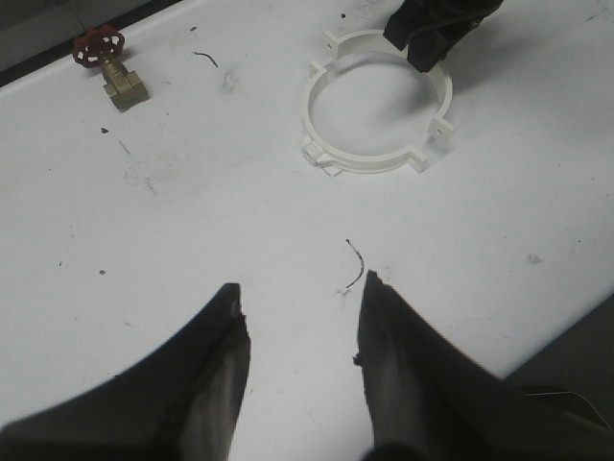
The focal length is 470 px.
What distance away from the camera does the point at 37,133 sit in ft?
1.495

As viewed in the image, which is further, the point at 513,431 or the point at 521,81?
the point at 521,81

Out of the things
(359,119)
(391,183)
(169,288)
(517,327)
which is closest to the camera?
(517,327)

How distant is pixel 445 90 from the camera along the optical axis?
421mm

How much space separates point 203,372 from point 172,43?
1.569ft

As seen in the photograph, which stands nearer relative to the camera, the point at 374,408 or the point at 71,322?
the point at 374,408

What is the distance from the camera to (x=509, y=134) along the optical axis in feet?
1.402

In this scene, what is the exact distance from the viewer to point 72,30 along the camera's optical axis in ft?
1.618

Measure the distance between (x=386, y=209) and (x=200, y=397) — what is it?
1.101ft

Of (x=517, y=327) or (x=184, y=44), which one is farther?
(x=184, y=44)

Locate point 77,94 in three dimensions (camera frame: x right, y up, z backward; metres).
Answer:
(-0.230, 0.114, -0.473)

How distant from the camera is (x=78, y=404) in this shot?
6.8 centimetres

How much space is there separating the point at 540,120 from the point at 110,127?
0.402 m

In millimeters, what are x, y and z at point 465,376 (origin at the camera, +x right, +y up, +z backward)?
(26, -27, -78)

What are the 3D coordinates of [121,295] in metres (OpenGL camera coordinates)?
(-0.150, -0.069, -0.381)

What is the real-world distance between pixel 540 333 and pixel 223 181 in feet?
0.932

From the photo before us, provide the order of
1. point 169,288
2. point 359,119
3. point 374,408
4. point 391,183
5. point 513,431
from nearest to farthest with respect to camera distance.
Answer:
point 513,431 < point 374,408 < point 169,288 < point 391,183 < point 359,119

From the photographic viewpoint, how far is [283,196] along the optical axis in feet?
1.353

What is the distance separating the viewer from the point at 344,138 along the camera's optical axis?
0.434 m

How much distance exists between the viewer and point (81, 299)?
0.382m

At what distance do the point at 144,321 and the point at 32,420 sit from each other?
0.326m

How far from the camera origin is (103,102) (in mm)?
467

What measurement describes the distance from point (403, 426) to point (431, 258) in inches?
11.97
